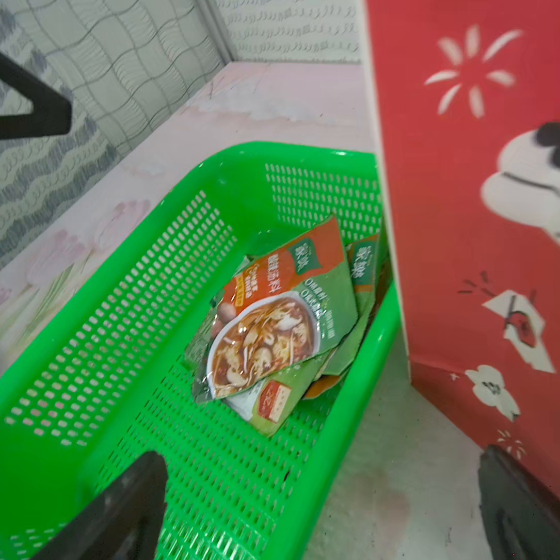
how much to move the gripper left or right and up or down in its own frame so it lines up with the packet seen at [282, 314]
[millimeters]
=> 30 mm left, 65 mm down
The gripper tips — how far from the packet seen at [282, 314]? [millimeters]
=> 182 mm
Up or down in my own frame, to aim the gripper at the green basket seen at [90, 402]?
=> Down
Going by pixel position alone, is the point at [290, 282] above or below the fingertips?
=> Above
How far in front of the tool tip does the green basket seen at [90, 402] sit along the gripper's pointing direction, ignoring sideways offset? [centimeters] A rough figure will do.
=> 16 cm
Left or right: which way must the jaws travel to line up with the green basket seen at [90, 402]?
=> Left
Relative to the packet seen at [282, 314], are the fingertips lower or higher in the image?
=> Lower
